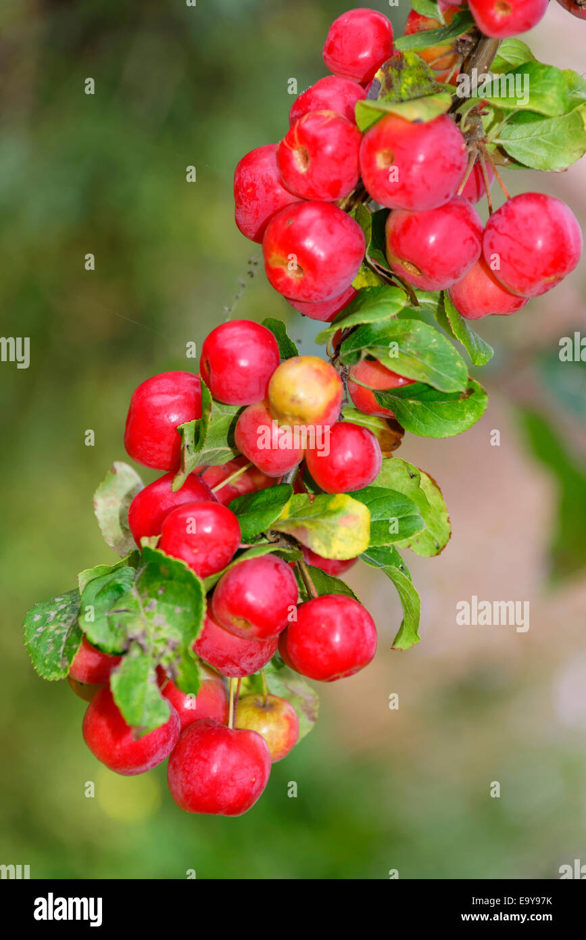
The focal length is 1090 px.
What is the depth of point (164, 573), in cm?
30.3
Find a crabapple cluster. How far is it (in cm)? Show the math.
Location: (245, 583)
Endpoints: (200, 809), (267, 332)
Apparent span = √((267 - 200)² + (809 - 332)²) = 482 px
Physical span ≈ 14.5 cm
Distance = focal length · physical span / apparent span = 1090 · 14.5 / 482 = 32.8 cm
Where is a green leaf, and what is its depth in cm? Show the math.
Location: (409, 352)
Endpoints: (347, 337), (467, 370)
Apparent span = √((467 - 347)² + (370 - 337)²) = 124 px
Physical span ≈ 3.7 cm
Distance = focal length · physical span / apparent span = 1090 · 3.7 / 124 = 32.5 cm
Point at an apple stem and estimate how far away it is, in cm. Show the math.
Location: (486, 180)
Endpoints: (481, 151), (491, 214)
Apparent span = √((491 - 481)² + (214 - 151)²) = 64 px
Physical span ≈ 2.0 cm
Distance = focal length · physical span / apparent span = 1090 · 2.0 / 64 = 34.1 cm
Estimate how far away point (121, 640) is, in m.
0.30
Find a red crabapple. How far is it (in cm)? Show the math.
Location: (413, 161)
Endpoints: (361, 168), (467, 156)
Apparent span = √((467 - 361)² + (168 - 156)²) = 107 px
Physical span ≈ 3.0 cm
Distance = focal length · physical span / apparent span = 1090 · 3.0 / 107 = 30.6 cm
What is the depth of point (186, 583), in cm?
29.8
